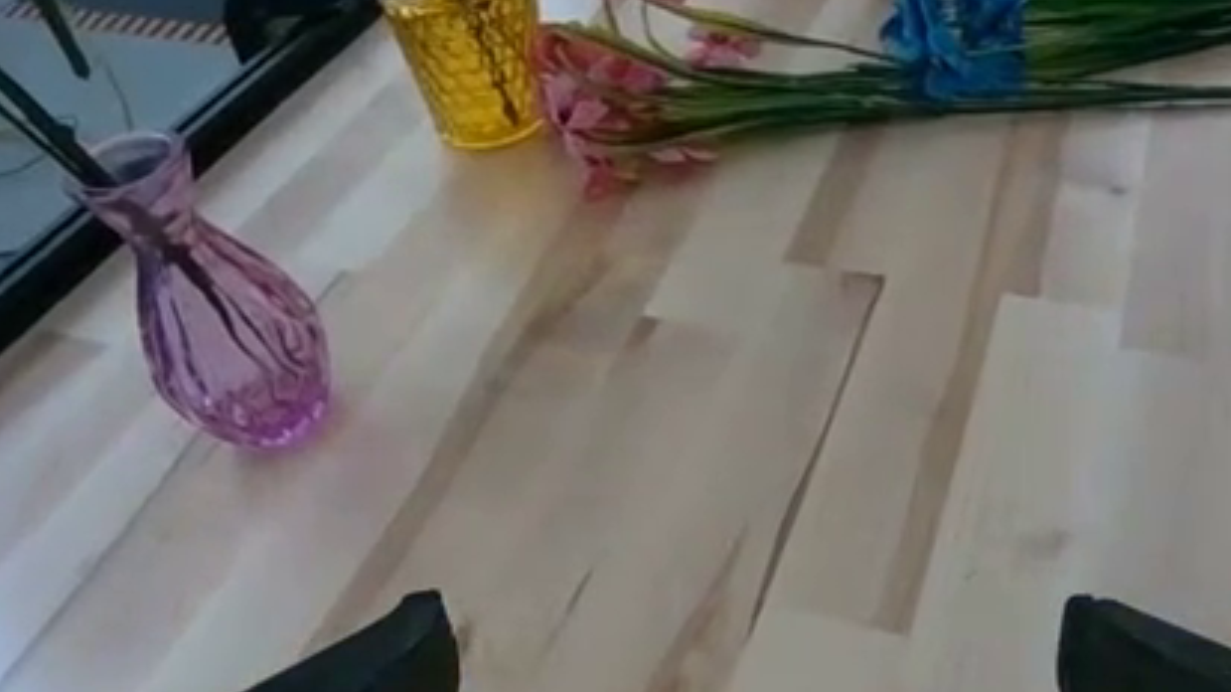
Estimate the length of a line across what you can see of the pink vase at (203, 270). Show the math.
Real size ~ 11.1 cm
Endpoints: (146, 131), (276, 445)
Size in pixels = sqrt((276 - 146)**2 + (445 - 131)**2) = 340 px
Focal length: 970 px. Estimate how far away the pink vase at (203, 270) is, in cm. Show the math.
Depth = focal length * real size / size in pixels = 970 * 11.1 / 340 = 31.7 cm
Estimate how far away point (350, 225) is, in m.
0.450
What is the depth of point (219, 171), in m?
0.499
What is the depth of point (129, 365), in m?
0.402
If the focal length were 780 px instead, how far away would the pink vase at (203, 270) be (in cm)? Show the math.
Depth = focal length * real size / size in pixels = 780 * 11.1 / 340 = 25.5 cm
